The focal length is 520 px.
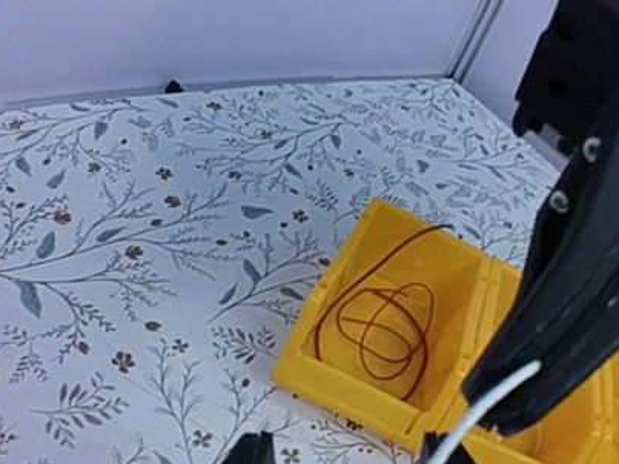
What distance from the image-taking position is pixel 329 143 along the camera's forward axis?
63.2 centimetres

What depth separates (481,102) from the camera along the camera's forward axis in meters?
0.935

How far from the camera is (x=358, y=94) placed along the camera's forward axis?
0.751 metres

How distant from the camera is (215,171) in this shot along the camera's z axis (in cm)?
53.3

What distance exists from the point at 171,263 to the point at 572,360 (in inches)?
15.35

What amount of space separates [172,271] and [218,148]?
18.1 cm

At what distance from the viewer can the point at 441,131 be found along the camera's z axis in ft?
2.448

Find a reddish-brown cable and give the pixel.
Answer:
(383,328)

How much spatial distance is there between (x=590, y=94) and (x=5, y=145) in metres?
0.516

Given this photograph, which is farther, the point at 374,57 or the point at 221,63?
the point at 374,57

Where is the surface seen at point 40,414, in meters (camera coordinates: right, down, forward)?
(-0.181, 0.124, 0.309)

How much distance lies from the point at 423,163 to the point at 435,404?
1.285 feet

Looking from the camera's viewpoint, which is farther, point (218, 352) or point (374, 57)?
point (374, 57)

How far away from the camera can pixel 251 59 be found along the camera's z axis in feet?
2.246

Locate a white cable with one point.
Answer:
(467, 427)

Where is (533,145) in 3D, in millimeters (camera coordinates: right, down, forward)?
(382, -145, 827)

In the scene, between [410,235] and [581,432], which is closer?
[581,432]

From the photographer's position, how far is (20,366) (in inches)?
12.83

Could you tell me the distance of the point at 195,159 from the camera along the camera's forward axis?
539 millimetres
